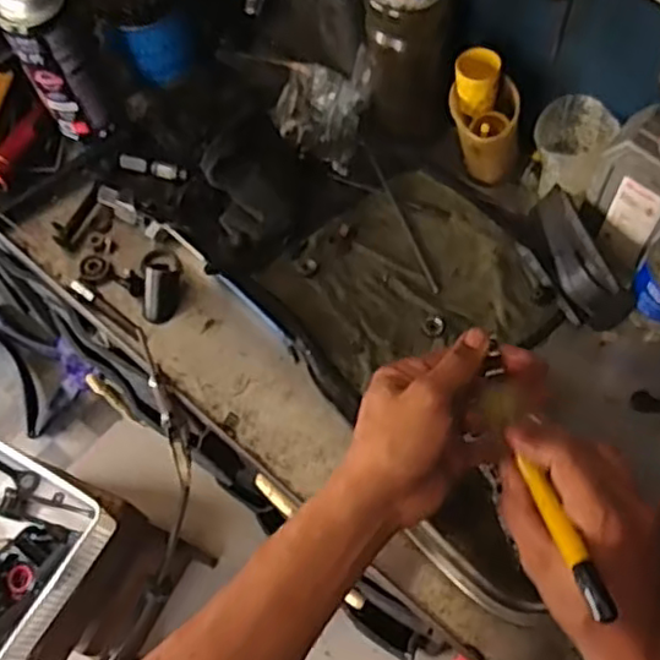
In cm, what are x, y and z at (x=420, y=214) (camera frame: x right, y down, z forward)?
(9.3, -11.1, 74.9)

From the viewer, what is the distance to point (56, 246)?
77.6cm

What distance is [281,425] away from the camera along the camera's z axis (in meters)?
0.665

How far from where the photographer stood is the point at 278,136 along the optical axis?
76.6 cm

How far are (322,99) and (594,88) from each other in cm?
27.4

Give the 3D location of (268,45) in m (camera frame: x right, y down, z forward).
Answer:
(-0.062, -0.308, 0.873)

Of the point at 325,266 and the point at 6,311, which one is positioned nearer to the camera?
the point at 325,266

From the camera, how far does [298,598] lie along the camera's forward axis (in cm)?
40.6

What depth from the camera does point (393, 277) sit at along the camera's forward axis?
28.41 inches

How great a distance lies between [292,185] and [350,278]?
0.116 meters

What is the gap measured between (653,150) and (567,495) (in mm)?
319

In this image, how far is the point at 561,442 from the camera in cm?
40.1

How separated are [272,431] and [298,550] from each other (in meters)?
0.258

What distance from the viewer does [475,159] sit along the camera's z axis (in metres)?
0.711

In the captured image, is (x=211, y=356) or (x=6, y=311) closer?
(x=211, y=356)

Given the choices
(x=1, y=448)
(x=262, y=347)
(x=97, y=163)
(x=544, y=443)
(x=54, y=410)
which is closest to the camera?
(x=544, y=443)

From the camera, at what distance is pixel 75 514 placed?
42.81 inches

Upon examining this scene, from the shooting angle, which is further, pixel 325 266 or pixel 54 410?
pixel 54 410

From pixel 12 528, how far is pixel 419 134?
0.793 meters

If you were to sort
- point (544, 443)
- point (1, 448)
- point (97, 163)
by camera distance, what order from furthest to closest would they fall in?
point (1, 448) > point (97, 163) > point (544, 443)

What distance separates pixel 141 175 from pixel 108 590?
68.8cm

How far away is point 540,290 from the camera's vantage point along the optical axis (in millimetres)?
694

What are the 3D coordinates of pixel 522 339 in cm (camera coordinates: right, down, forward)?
(18.1, 1.1, 68.5)
